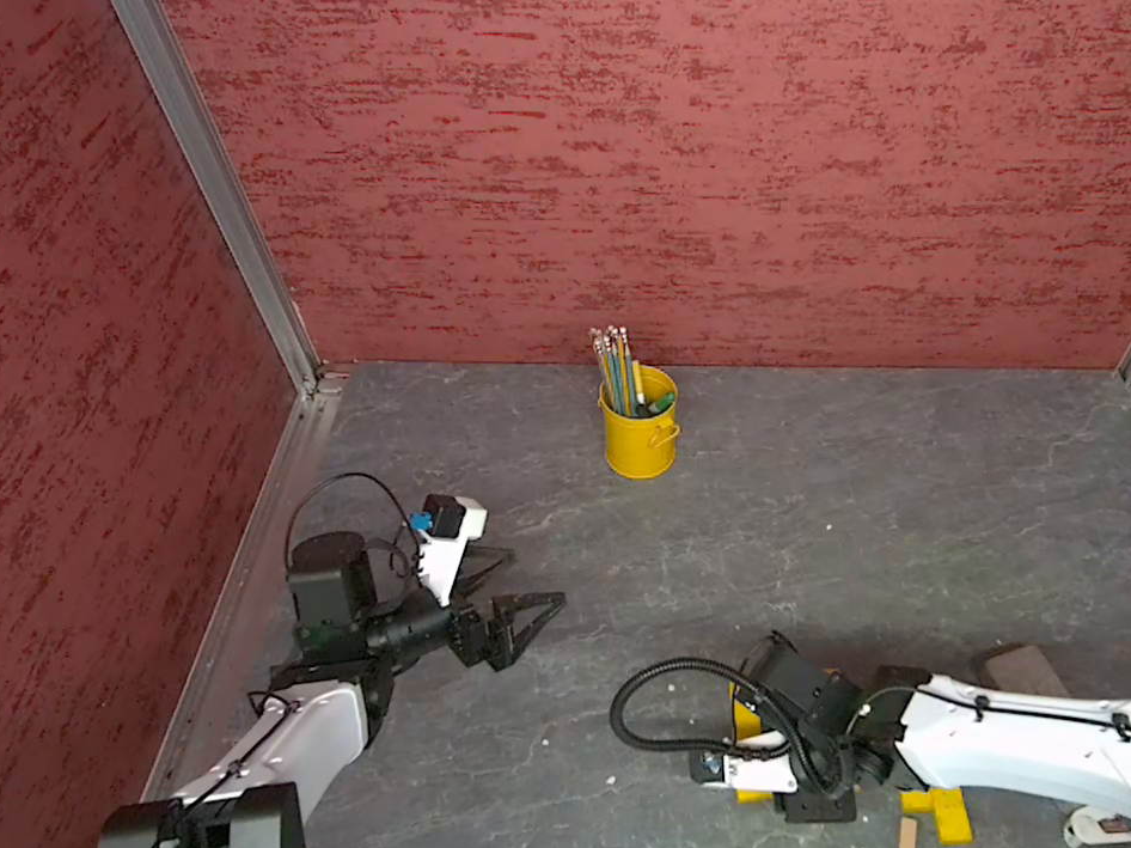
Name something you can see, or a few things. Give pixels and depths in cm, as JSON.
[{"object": "bundle of coloured pencils", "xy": [622, 376], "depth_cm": 104.3}, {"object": "yellow metal pencil bucket", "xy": [645, 447], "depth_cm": 106.8}]
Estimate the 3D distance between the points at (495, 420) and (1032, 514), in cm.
71.3
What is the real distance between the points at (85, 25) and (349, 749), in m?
0.723
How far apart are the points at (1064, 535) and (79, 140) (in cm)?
113.3
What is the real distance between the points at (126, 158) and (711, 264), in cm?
65.0
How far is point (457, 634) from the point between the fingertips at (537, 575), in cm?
10.5
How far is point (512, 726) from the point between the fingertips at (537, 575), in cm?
18.1
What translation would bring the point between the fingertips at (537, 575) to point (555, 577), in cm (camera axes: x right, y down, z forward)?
-0.9, 2.7, 18.2
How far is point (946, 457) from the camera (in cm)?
115.2
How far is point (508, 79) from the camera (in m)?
0.933
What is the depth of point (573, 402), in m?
1.202
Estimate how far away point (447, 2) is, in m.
0.872
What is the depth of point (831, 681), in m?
0.695
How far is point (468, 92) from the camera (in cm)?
94.4
